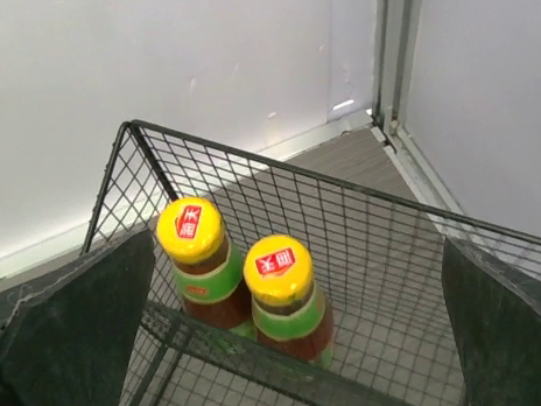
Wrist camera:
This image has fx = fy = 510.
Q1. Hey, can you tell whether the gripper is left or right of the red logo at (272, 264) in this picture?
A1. Right

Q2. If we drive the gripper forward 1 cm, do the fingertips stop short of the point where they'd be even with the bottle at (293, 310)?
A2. Yes

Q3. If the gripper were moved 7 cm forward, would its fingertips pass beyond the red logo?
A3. Yes

